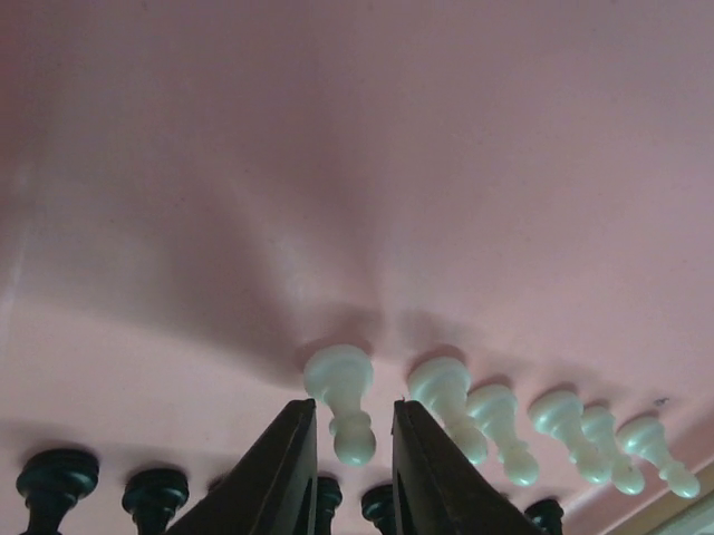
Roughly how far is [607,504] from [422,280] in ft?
0.50

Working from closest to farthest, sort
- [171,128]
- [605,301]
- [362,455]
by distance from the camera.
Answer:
[171,128], [362,455], [605,301]

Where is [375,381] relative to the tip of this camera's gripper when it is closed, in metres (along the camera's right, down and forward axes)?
(0.005, -0.007, 0.011)

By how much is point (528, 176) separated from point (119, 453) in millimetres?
108

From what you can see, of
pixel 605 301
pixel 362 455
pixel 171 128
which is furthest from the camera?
pixel 605 301

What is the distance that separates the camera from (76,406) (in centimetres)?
9.0

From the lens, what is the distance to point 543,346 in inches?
4.43

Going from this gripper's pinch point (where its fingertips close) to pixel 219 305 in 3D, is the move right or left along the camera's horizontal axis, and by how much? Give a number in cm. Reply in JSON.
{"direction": "left", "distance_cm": 2.6}

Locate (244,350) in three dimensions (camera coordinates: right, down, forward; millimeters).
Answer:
(-23, 17, 91)

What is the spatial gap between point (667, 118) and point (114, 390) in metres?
0.12

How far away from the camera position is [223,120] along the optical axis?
64mm

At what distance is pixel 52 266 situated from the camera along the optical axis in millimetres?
71

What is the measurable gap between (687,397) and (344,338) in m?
0.13

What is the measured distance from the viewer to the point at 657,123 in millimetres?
80

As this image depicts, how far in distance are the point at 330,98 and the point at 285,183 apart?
0.01 m

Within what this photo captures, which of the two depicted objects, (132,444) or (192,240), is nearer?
(192,240)

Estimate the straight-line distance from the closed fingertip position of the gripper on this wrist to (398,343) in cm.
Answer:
2.1

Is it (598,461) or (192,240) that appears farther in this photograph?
(598,461)

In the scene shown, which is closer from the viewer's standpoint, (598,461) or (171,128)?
(171,128)

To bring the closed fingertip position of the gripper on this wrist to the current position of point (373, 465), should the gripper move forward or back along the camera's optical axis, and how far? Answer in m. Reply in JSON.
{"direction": "forward", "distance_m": 0.034}

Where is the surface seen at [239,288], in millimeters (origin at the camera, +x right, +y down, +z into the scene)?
(-21, 3, 82)

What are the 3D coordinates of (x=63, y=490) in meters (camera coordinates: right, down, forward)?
(-0.063, 0.048, 0.094)

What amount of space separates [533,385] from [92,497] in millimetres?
121

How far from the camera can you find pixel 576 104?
0.07m

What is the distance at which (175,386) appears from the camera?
3.66 inches

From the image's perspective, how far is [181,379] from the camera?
0.302ft

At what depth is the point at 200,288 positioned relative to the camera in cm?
8.0
